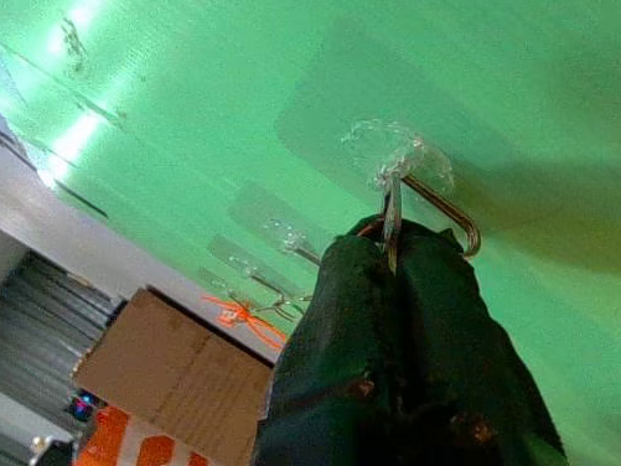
- 70 mm: is the spot at <260, 31> farther than that from the camera? Return a boolean.
= true
- Would you say the spot at <74, 76> or the spot at <440, 213> is farther from the camera?
= spot at <74, 76>
- Order the spot at <203, 362> and the spot at <397, 61> by distance to the camera: which is closest?
= spot at <397, 61>
- How far is the spot at <74, 76> from the spot at <203, 362>? (Unit: millimetres) Leave out the unit.
= 697
- In this picture, how far from the camera is the spot at <158, 237>? (Unit: millimetres) Leave out the unit.
= 363
